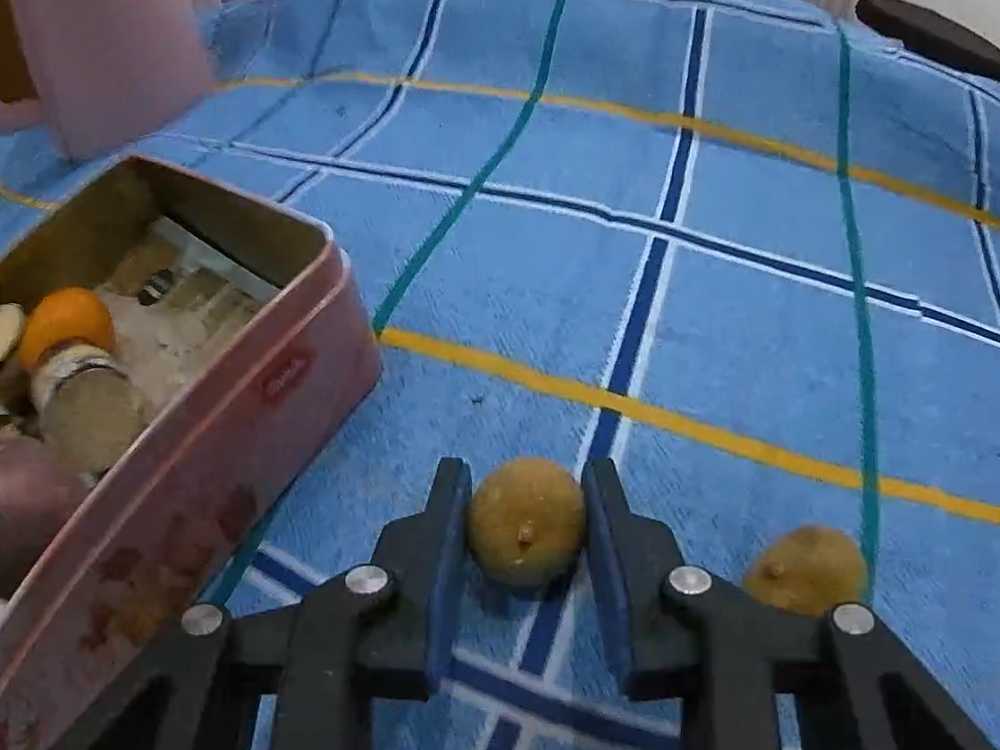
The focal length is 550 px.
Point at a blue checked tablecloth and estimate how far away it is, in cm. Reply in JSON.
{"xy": [737, 271], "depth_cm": 17.8}
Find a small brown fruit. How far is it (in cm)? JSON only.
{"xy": [525, 522], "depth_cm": 10.2}
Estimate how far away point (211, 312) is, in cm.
17.4
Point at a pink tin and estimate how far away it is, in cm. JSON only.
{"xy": [230, 432], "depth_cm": 10.9}
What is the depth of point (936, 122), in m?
0.193
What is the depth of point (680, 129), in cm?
23.4
